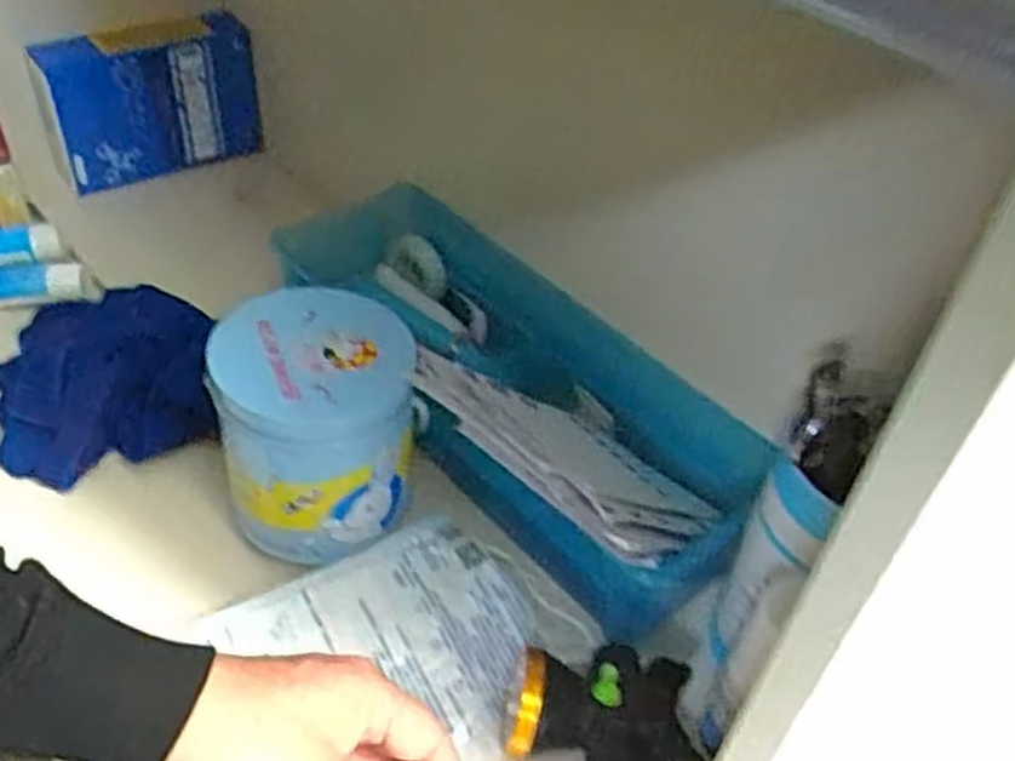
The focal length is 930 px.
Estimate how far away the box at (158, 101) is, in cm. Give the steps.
Edge pixels: (44, 121), (255, 76)
Real span ≈ 17.6 cm
Apparent span = √((255 − 44)² + (121 − 76)²) = 216 px
Distance from the camera = focal length × real span / apparent span = 930 × 17.6 / 216 = 75.8 cm
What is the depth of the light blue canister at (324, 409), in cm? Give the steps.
Edge pixels: (311, 286), (311, 566)
Real span ≈ 15.4 cm
Apparent span = 566 − 286 = 280 px
Distance from the camera = focal length × real span / apparent span = 930 × 15.4 / 280 = 51.1 cm
